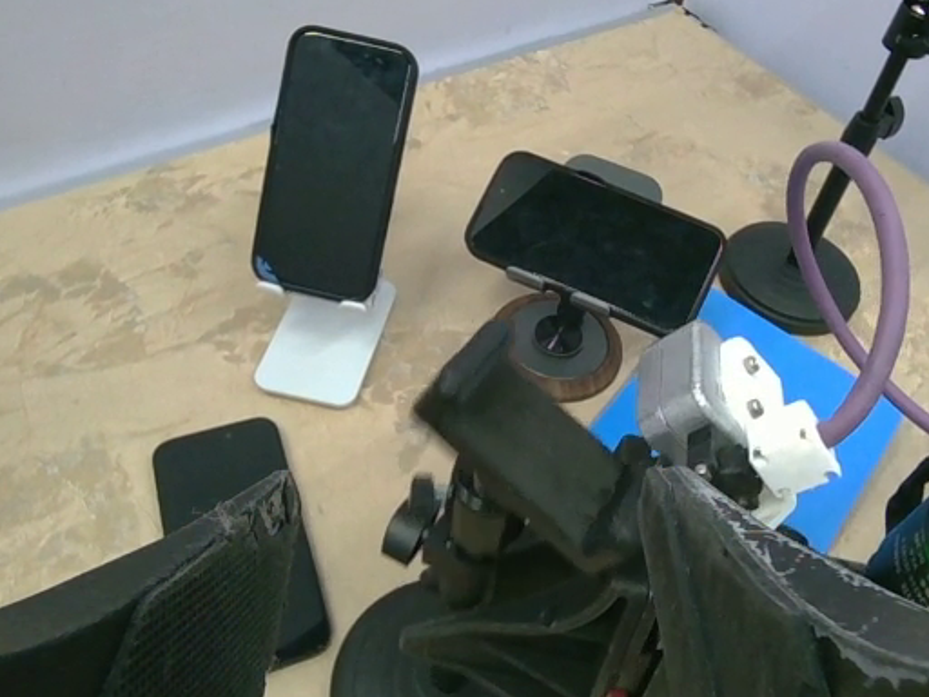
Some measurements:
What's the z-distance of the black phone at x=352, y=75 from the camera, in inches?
around 17.4 in

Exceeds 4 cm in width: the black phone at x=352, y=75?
yes

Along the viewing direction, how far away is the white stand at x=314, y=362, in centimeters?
around 50.0 cm

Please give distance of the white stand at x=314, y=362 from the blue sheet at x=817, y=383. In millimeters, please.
around 338 mm

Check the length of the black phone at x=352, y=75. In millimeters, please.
around 150 mm

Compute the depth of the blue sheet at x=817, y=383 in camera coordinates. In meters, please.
around 0.535 m

